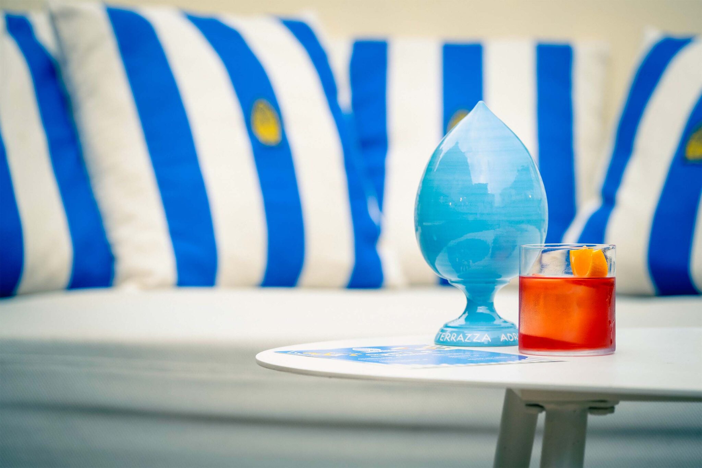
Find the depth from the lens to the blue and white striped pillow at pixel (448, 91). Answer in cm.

Maybe 204.9 cm.

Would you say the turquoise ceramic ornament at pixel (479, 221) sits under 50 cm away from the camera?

No

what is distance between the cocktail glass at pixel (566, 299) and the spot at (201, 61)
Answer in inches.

Around 42.1 in.

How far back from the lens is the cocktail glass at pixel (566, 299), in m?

0.910 m from the camera.

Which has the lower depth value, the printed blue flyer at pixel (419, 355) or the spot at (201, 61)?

It's the printed blue flyer at pixel (419, 355).

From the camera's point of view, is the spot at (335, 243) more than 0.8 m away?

Yes

